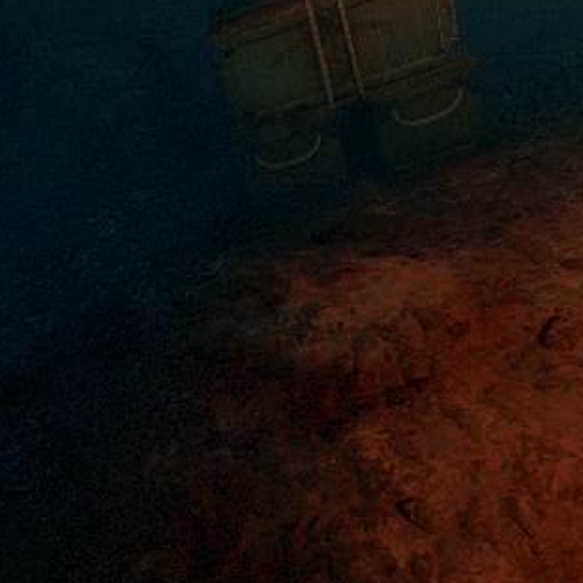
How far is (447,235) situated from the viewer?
15.5 ft

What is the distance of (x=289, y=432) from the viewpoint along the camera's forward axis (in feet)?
11.2

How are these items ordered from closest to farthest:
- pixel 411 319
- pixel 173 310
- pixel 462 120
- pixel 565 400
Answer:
pixel 565 400
pixel 411 319
pixel 173 310
pixel 462 120

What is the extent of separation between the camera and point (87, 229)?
23.3ft

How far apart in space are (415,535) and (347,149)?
508 cm

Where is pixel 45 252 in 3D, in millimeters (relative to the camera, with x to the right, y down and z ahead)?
(-2974, -474, 6981)

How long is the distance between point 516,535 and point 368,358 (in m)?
1.42

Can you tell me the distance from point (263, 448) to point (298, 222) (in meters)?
2.73

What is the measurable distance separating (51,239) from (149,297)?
2.76 metres

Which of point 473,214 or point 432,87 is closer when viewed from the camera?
point 473,214

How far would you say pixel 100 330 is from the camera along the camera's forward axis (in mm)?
5026

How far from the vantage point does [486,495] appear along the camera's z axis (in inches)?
106

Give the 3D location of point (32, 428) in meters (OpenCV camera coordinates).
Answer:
(-1.83, 0.97, 4.05)

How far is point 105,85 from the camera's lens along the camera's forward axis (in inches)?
308

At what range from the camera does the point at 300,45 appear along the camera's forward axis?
5.25 m

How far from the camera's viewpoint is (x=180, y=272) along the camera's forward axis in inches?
207

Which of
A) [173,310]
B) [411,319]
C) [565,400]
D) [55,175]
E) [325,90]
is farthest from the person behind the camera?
[55,175]

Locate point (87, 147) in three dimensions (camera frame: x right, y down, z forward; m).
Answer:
(-2.73, -1.91, 7.78)

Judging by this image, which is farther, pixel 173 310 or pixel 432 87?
pixel 432 87

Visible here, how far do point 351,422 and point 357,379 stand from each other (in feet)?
1.37

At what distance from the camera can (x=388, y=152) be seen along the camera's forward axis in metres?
5.77

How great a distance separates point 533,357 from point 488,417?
529 millimetres

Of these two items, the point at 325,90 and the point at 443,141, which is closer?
the point at 325,90
